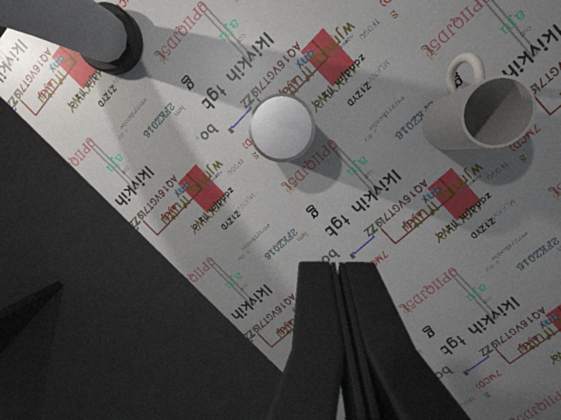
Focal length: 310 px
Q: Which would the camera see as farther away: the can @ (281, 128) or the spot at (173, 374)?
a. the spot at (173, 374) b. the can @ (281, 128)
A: a.
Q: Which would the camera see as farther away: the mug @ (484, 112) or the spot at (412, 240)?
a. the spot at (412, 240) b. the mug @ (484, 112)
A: a.
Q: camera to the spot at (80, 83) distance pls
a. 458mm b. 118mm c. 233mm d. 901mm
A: a.
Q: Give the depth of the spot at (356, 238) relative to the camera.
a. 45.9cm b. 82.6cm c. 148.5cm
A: a.
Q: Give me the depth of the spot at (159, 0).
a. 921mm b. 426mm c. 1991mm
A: b.
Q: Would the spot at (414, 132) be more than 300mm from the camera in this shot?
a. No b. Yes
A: b.
